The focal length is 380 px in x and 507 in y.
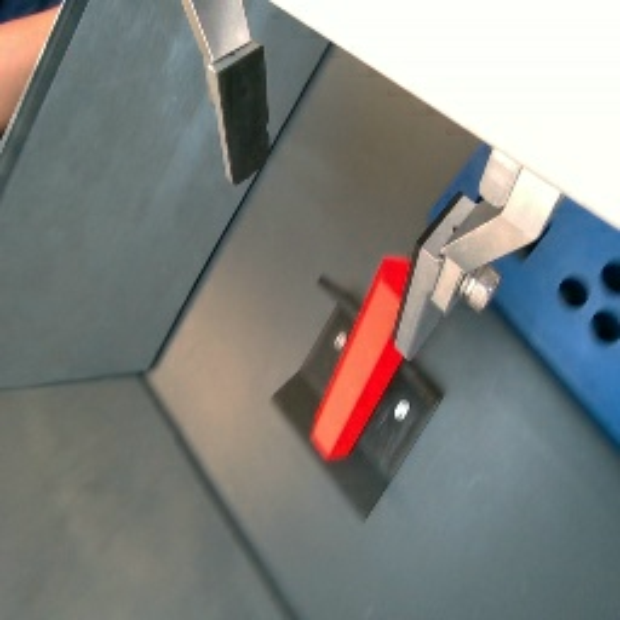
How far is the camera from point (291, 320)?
15.97 inches

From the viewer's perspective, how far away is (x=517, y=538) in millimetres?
309

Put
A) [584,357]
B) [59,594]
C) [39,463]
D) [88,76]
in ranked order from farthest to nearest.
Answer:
[39,463] → [88,76] → [59,594] → [584,357]

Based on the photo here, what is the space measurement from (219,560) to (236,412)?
11.4cm

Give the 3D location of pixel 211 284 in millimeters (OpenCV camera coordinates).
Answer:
(-108, -23, 450)

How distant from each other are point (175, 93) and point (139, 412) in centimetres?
27.8

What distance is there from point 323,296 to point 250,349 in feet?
0.311

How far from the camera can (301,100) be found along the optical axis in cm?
42.5

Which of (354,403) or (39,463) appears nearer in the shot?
(354,403)

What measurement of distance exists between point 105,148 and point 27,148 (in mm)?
74

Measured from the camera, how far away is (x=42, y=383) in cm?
45.3

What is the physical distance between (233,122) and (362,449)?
0.277m

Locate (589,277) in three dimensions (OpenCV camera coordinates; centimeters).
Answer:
(20.2, -1.7, 26.4)

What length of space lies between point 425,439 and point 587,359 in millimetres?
136

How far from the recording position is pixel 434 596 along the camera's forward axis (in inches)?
12.97

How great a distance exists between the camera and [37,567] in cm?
36.0

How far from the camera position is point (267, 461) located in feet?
1.323

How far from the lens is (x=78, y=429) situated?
432 millimetres

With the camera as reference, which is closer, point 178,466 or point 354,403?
point 354,403

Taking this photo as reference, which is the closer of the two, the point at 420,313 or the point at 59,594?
the point at 420,313

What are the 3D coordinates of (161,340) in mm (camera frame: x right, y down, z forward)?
(-175, 28, 465)

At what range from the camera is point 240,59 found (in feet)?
0.440

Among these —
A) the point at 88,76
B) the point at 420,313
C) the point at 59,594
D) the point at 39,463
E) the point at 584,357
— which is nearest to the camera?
the point at 420,313
